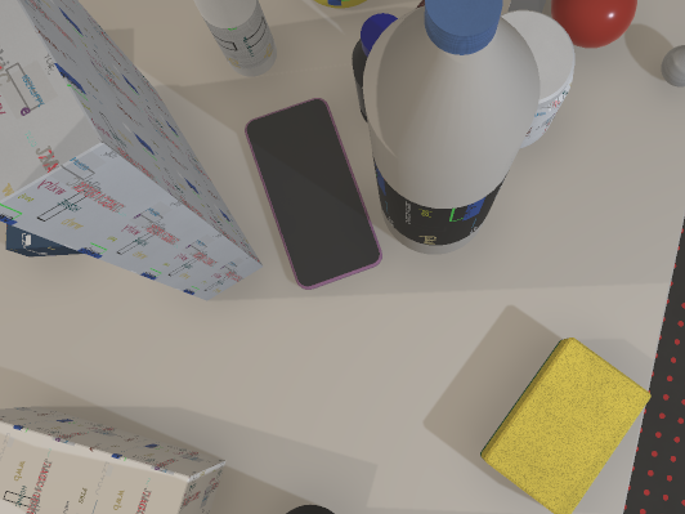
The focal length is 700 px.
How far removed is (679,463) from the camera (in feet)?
3.969

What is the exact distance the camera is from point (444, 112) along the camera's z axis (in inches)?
12.16

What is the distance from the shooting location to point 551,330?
545 millimetres

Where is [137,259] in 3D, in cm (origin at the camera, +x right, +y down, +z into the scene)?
(-11.6, 0.2, 40.9)

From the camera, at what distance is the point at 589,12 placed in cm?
52.9

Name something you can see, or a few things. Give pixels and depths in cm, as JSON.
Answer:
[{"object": "ball", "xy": [683, 66], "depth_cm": 54.0}, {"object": "box", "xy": [50, 114], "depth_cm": 28.4}, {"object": "phone", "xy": [313, 193], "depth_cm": 57.4}, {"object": "bottle", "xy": [231, 10], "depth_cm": 50.6}]

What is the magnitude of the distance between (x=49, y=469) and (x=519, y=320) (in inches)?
13.85

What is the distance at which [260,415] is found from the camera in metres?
0.555

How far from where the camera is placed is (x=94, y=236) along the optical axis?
1.153ft

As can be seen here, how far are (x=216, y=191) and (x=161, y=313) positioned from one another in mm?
108

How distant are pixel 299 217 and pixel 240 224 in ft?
0.166

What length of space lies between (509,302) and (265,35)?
287mm

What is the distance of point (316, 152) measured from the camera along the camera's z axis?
0.579 metres

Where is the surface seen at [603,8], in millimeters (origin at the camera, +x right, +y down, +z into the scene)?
(201, -192, 526)

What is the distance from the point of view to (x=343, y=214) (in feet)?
1.865
